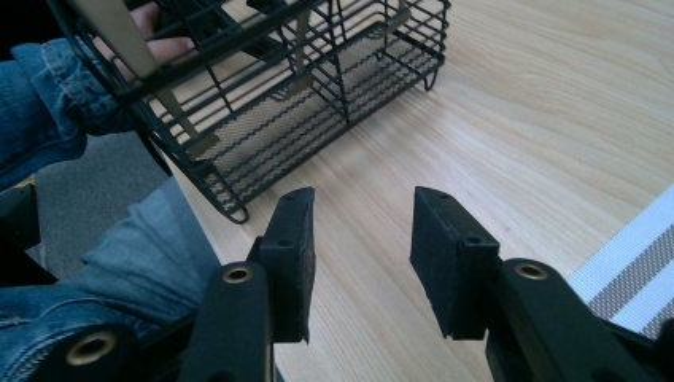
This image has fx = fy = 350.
Between the spot at (603, 85) and the spot at (490, 228), the nearer to the camera turns out to be the spot at (490, 228).
The estimated depth of the spot at (83, 72) from the camera is 31.4 centimeters.
From the viewpoint of this photo, the spot at (476, 37) is 31.5 centimeters away.
The distance separating the caddy seen at (318, 104) and the spot at (603, 85) is roughly 22.2 centimeters.
The depth at the caddy seen at (318, 104) is 30.2 centimeters.
